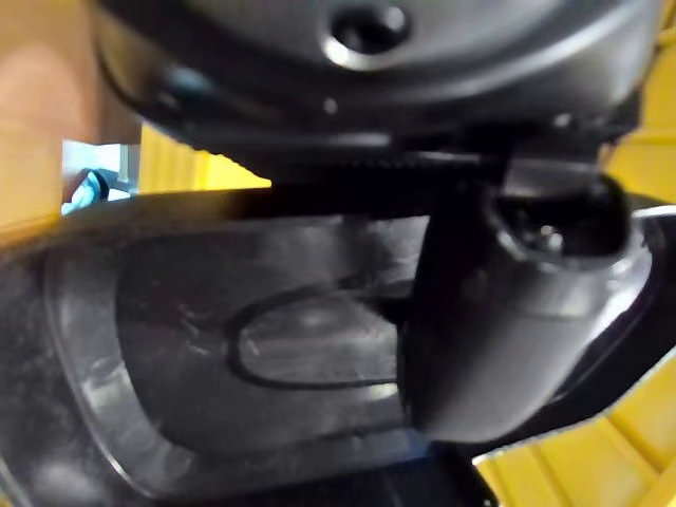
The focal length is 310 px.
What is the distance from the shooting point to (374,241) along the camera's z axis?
0.297ft

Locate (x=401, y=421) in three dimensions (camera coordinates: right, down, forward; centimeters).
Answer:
(2.1, 6.4, 13.5)

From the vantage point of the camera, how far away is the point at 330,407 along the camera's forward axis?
126mm

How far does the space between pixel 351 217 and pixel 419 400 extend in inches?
1.96

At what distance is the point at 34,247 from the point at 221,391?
0.07 meters

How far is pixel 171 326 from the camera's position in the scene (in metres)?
0.10

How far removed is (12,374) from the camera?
79mm

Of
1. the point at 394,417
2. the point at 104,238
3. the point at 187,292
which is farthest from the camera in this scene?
the point at 394,417

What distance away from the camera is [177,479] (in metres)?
0.12

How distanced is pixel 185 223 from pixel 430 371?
6.4 cm

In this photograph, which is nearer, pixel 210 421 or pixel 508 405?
pixel 508 405

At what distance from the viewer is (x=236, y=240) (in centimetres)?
8.7

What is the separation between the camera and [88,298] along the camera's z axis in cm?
8.9

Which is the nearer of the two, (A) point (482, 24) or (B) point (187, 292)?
(A) point (482, 24)

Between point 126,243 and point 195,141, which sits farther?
point 126,243

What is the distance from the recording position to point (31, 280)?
78mm

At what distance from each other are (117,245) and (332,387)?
0.275 feet

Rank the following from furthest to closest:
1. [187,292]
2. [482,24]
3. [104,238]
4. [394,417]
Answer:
[394,417]
[187,292]
[104,238]
[482,24]

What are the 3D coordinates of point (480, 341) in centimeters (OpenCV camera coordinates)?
(2.4, 1.3, 5.9)

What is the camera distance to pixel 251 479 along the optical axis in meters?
0.13

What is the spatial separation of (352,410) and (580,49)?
0.411ft

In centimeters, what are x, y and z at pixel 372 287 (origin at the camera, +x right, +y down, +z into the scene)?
(0.6, 0.5, 9.9)
